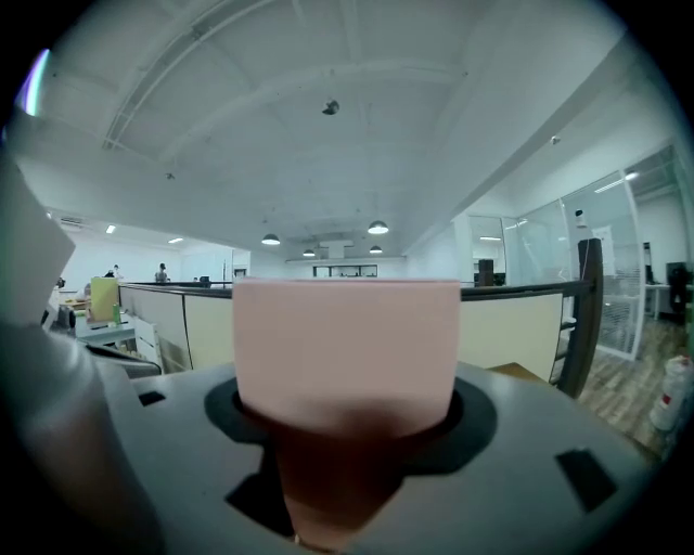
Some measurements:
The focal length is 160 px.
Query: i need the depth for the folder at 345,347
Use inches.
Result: 2.4 inches
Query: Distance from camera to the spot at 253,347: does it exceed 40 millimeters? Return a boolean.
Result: true
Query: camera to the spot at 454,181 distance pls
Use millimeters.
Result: 1990 millimeters
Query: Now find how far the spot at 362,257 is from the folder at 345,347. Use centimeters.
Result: 652.5 centimeters
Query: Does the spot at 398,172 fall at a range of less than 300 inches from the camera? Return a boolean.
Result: true
